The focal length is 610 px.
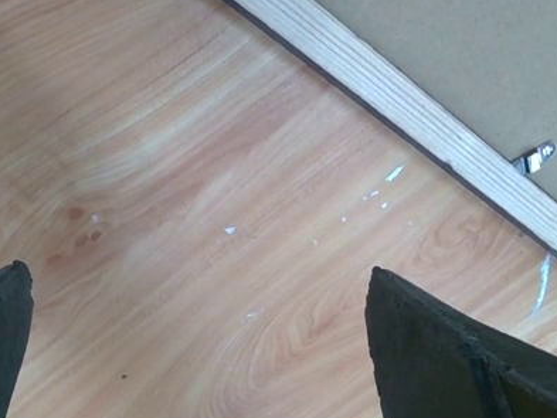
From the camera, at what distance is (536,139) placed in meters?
0.268

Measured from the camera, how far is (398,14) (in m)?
0.225

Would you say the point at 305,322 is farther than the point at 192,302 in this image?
Yes

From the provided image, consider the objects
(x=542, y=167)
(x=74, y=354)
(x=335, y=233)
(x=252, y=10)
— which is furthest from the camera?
(x=542, y=167)

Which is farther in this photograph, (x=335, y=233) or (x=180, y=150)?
(x=335, y=233)

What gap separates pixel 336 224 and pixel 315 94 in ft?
0.179

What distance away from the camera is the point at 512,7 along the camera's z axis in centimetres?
24.1

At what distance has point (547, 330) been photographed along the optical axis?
31.9 centimetres

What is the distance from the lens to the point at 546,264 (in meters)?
0.302

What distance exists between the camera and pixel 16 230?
0.203m

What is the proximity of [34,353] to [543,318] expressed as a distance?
23.8cm

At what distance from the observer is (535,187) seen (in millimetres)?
273

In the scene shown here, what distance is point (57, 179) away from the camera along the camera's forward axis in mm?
203

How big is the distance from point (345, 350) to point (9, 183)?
6.31 inches

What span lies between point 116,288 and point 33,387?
0.052 metres

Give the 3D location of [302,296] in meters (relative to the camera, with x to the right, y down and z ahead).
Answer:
(0.009, 0.037, 0.258)

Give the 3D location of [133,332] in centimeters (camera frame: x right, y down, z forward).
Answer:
(-5.7, 4.8, 23.4)

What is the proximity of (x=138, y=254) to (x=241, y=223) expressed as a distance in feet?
0.135

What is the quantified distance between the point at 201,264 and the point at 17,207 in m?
0.072

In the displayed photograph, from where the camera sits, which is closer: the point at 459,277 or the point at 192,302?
the point at 192,302

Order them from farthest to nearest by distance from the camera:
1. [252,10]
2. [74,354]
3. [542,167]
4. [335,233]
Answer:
1. [542,167]
2. [335,233]
3. [74,354]
4. [252,10]

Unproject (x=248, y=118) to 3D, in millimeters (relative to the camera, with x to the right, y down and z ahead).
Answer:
(-11, -32, 221)

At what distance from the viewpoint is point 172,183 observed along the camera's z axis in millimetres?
219
